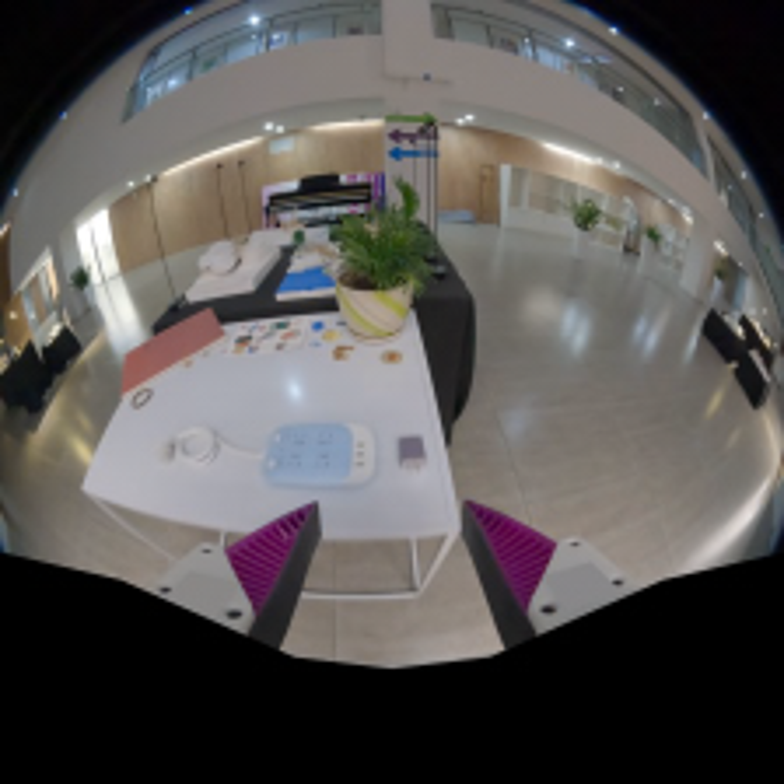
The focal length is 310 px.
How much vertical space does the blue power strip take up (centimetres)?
3.6 cm
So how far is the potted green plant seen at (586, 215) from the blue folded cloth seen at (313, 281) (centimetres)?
470.5 cm
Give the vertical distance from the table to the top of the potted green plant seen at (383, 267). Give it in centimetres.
30.2 cm
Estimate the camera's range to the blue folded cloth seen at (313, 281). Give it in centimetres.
100.1 cm
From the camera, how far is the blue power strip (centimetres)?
45.7 cm
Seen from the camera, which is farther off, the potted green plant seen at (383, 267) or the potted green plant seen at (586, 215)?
the potted green plant seen at (586, 215)
